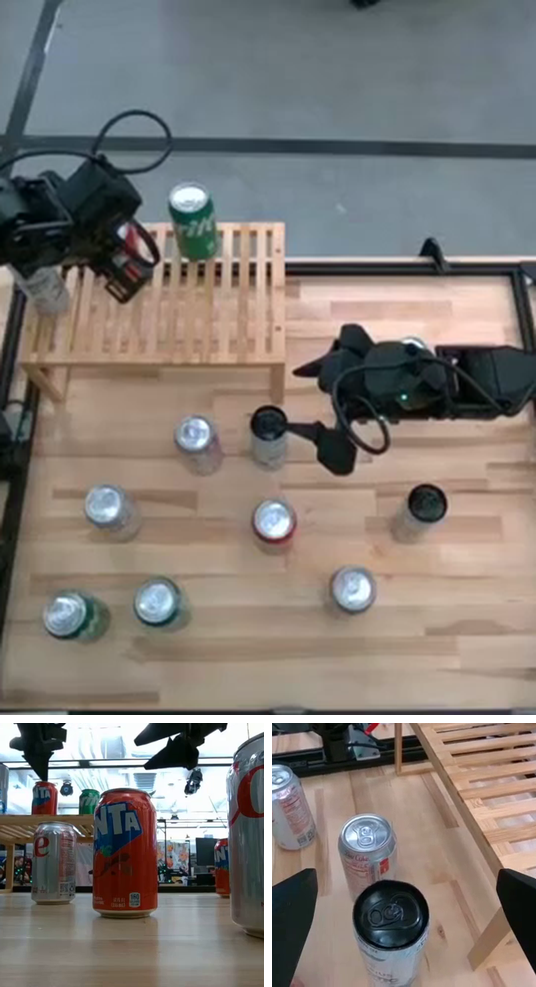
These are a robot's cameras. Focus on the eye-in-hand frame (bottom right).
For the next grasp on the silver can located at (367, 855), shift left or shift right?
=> left
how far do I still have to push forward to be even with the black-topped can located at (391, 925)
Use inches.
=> 2.2 inches
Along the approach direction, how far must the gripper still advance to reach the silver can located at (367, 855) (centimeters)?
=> 15.3 centimeters
